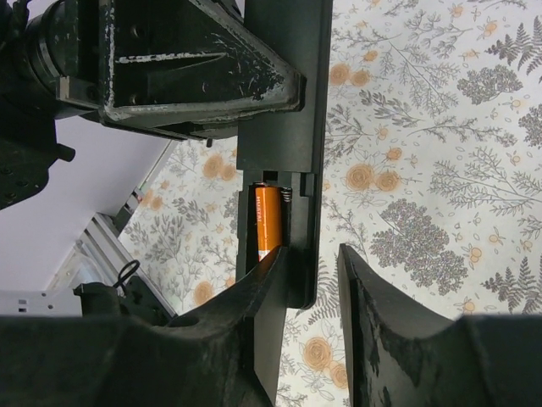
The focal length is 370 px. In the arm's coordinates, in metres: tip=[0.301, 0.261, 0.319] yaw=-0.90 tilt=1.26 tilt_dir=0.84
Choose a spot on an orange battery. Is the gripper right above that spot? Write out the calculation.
Orange battery: at (267, 192)
Spot straight below the gripper: (312, 252)
Offset right in the picture ≈ -0.010 m
Offset up in the picture ≈ 0.022 m
Picture right, in the arm's axes = (cos(yaw), sin(yaw)) = (cos(-0.90), sin(-0.90)) = (0.622, -0.783)
Picture up, in the arm's axes = (-sin(yaw), cos(yaw)) = (0.783, 0.622)
Move = offset right × picture right + offset up × picture up = -0.010 × (0.622, -0.783) + 0.022 × (0.783, 0.622) = (0.011, 0.022) m
Goal = tip + move = (0.301, 0.261) + (0.011, 0.022) = (0.312, 0.283) m
Distance to move = √(0.011² + 0.022²) = 0.025 m
Lined up (within 0.02 m)? 0.025 ≥ 0.02, so no
